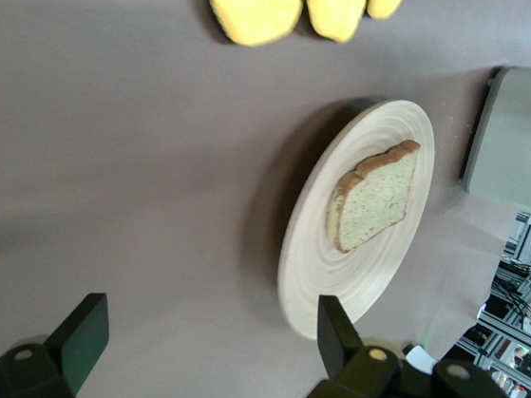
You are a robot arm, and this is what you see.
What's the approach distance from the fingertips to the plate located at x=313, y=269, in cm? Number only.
25.5
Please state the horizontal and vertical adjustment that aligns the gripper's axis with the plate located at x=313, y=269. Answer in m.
right: 0.100 and down: 0.066
